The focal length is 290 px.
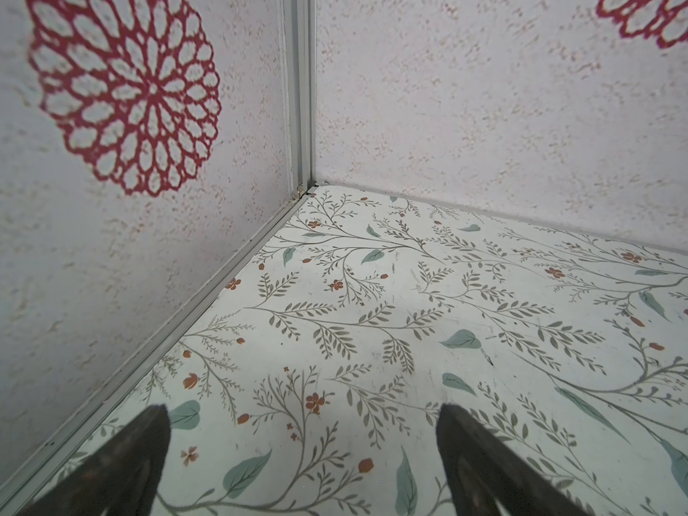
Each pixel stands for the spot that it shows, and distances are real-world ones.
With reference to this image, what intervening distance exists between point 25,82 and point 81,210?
81mm

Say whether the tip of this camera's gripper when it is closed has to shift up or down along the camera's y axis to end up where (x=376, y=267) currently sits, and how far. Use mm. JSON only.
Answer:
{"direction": "up", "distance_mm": 41}

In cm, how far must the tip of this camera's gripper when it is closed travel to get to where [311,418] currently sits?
11.8

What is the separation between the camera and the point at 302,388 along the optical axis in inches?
8.35

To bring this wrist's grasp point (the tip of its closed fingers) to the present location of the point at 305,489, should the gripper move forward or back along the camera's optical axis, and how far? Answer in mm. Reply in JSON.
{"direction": "forward", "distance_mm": 76}

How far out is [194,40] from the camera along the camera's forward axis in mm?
255

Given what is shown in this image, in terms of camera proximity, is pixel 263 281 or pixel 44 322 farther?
pixel 263 281

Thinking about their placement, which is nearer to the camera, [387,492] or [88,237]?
[387,492]

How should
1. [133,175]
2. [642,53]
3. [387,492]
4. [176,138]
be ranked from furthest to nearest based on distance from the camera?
[642,53] → [176,138] → [133,175] → [387,492]

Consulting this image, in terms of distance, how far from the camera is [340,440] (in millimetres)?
190

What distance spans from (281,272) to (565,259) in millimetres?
304

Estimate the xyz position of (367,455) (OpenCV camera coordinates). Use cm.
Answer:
(1.3, 11.6, 18.5)

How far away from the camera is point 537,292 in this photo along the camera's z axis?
0.30 metres

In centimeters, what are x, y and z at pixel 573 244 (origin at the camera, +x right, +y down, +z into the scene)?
(25.4, -1.5, 36.6)

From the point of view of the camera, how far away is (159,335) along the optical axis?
28.9cm

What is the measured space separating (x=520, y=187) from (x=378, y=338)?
30.6 centimetres

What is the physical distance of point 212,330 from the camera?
243 millimetres

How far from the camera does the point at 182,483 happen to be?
162mm

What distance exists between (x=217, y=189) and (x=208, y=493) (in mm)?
278

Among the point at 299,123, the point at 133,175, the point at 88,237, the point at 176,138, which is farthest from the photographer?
the point at 299,123

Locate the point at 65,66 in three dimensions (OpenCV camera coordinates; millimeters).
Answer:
(-186, -121, 168)

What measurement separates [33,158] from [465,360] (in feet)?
1.10

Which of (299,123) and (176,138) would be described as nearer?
(176,138)

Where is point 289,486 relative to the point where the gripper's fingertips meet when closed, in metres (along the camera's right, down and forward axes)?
(-0.018, 0.076, 0.075)

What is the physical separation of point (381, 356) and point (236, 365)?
0.12 m

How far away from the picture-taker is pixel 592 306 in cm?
29.5

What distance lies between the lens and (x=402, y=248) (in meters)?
0.34
